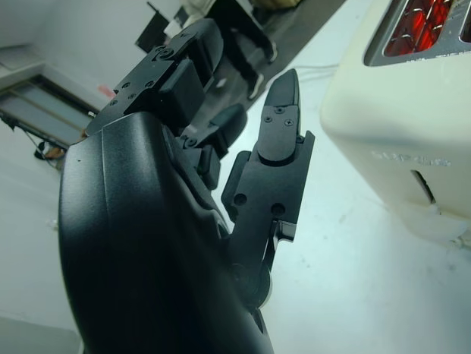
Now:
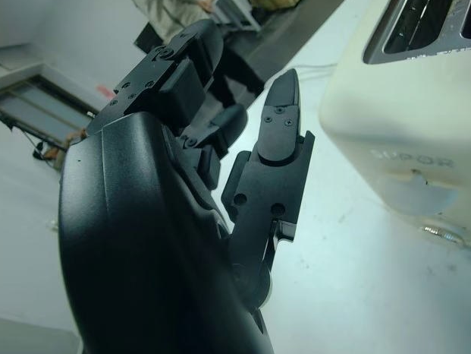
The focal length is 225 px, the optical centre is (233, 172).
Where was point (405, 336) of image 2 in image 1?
[405, 335]
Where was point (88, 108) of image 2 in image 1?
[89, 108]
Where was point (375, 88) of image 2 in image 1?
[376, 90]
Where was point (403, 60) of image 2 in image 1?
[403, 63]
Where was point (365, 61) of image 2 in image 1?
[365, 63]
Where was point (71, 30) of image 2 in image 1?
[73, 30]
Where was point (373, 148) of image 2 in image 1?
[373, 149]
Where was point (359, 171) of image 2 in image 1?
[360, 171]
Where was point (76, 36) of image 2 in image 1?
[77, 36]
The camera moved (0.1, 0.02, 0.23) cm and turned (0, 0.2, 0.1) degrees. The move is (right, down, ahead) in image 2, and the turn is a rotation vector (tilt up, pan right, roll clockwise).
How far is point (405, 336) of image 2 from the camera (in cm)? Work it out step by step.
Same point in image 1: (405, 335)
Lens distortion: small
With the camera's turn undone = (405, 335) rotated by (0, -0.2, -0.1) degrees = (404, 334)
Parallax in y = 334 - 336 = -2 px, too small to triangulate
Estimated depth ~ 17.5 cm
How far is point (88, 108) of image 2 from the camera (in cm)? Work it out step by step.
Same point in image 1: (89, 108)
Lens distortion: small
With the camera's turn undone = (89, 108) rotated by (0, -0.2, -0.1) degrees = (88, 108)
Parallax in x = 88 - 88 = 0 px, too small to triangulate
Estimated depth ~ 306.8 cm
